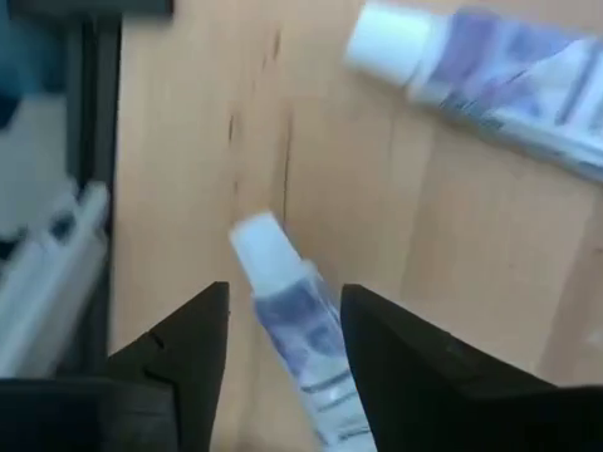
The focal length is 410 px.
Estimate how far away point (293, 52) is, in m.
0.121
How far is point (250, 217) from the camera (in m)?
0.136
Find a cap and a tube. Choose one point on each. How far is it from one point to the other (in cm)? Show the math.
Cap: at (390, 38), depth: about 9.8 cm
Tube: at (554, 89), depth: about 9.6 cm
Offset across the image: about 4.1 cm
Depth offset = 9.8 - 9.6 = 0.2 cm
Straight-line distance = sqrt(offset across the image^2 + depth offset^2) = sqrt(4.1^2 + 0.2^2) = 4.1 cm
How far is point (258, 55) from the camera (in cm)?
12.4
